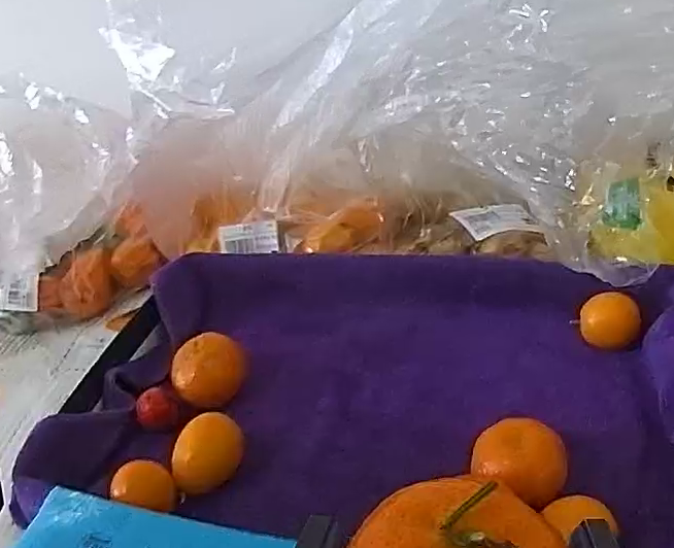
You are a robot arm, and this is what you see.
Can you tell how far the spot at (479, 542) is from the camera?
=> around 0.092 m
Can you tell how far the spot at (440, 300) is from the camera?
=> around 0.380 m
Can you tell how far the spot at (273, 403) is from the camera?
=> around 0.342 m
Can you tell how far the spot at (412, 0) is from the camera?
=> around 0.293 m
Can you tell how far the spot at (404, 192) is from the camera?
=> around 0.392 m
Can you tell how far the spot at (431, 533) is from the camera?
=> around 0.096 m
